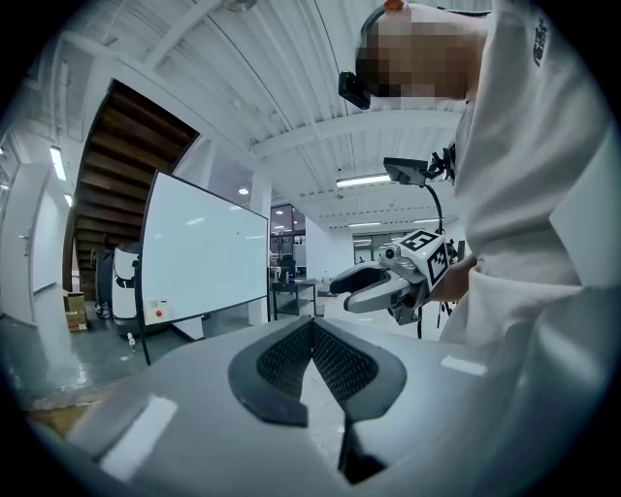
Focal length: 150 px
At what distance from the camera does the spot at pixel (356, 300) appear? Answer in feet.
About 0.6 feet.
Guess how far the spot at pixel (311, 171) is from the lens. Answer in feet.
About 8.4 feet.
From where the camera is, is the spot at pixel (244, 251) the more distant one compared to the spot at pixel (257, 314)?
No.
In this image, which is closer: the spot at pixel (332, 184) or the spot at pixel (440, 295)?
The spot at pixel (440, 295).
